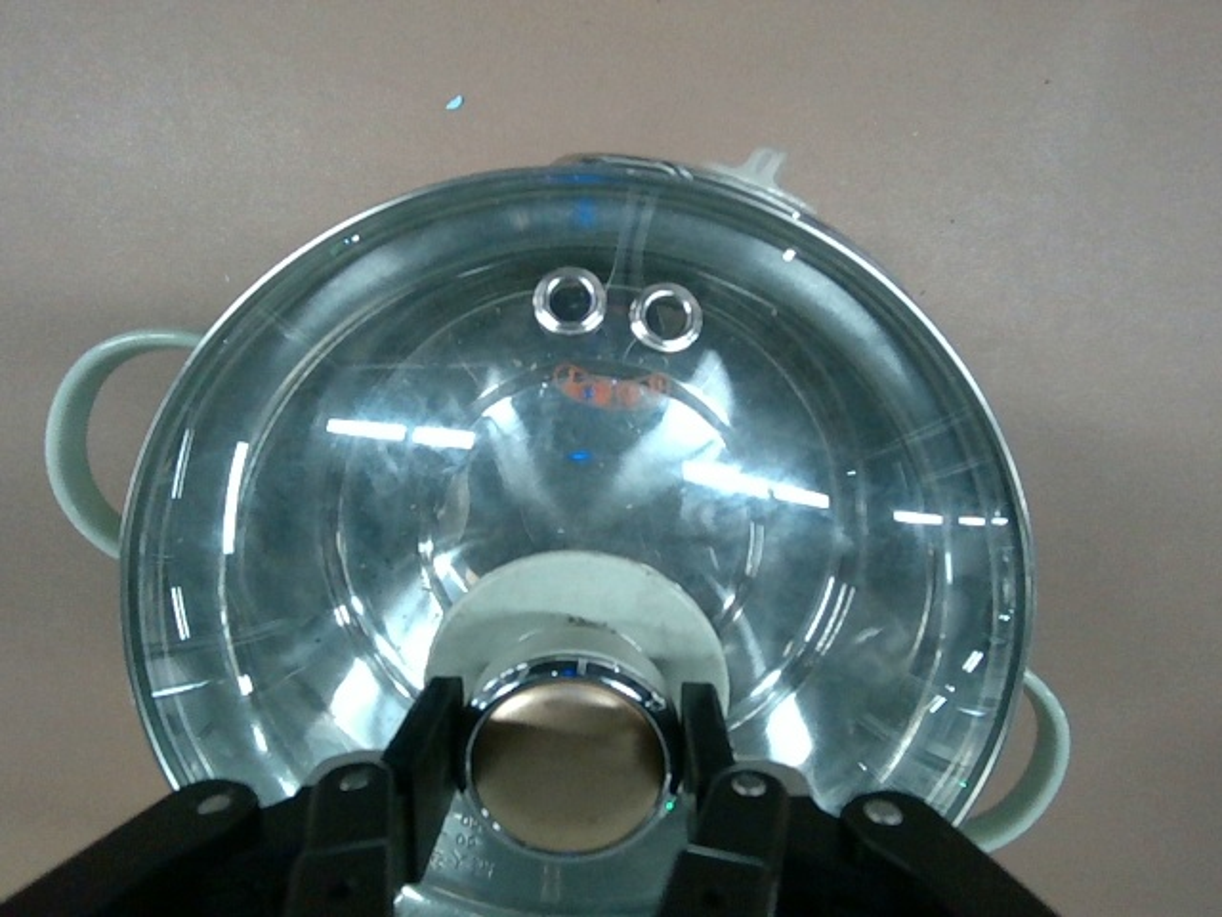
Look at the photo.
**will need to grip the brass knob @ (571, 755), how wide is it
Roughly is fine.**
0.03 meters

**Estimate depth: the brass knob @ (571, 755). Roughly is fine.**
0.14 meters

